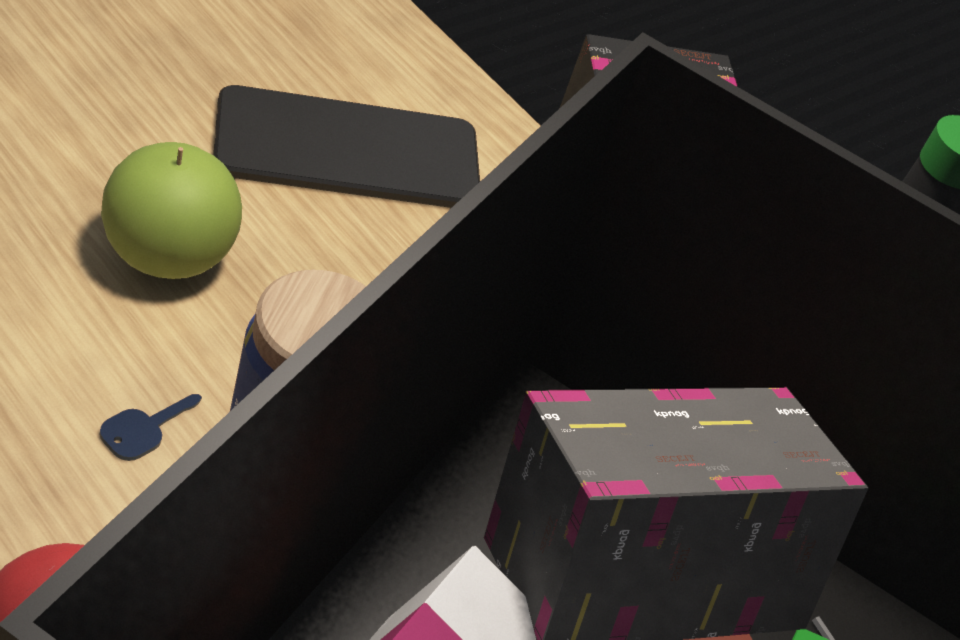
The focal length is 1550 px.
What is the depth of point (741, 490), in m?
0.575
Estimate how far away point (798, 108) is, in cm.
236.8
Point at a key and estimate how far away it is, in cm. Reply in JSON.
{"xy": [140, 429], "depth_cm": 75.2}
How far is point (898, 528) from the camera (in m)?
0.769
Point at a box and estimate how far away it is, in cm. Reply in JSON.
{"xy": [670, 512], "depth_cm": 56.7}
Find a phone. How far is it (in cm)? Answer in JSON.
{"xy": [345, 146], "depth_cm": 91.9}
